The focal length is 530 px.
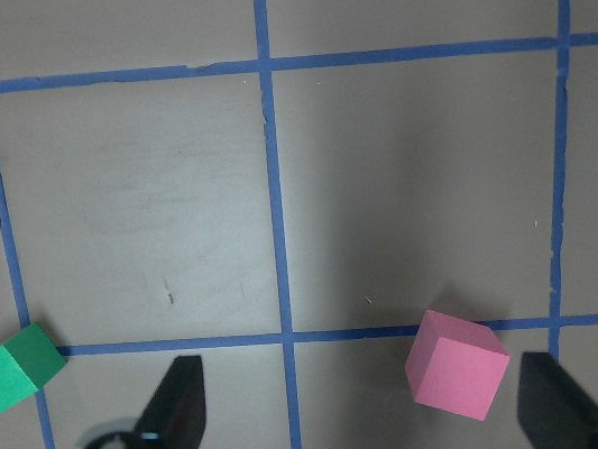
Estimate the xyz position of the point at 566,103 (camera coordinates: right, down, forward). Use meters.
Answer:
(0.216, -0.098, 0.416)

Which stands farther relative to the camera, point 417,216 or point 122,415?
point 122,415

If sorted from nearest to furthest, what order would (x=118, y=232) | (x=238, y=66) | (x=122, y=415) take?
(x=238, y=66), (x=118, y=232), (x=122, y=415)

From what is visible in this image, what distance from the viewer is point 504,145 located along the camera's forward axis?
426 mm

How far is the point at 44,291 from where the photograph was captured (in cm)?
47.7

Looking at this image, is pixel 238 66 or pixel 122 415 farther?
pixel 122 415

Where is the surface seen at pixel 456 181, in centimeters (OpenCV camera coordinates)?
(13.1, -3.6, 43.4)

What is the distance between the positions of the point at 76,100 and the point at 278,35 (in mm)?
174

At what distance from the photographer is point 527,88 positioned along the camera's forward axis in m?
0.42

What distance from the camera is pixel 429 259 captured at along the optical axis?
1.472 feet

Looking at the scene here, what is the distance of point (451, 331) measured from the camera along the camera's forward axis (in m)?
0.42

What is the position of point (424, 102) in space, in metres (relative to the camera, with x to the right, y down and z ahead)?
(0.102, -0.099, 0.424)

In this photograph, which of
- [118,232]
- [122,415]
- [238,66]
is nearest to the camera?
[238,66]

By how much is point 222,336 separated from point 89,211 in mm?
158

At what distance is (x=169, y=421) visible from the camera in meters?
0.11

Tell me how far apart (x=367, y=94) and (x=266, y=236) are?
0.14 m

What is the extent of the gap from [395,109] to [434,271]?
14.2 centimetres

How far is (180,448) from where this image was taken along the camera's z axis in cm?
12.1

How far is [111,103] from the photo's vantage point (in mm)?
441

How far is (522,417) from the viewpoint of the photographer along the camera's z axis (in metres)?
0.14

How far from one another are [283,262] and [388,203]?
104 millimetres

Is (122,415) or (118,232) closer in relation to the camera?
(118,232)

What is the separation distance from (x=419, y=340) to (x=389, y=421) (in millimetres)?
91
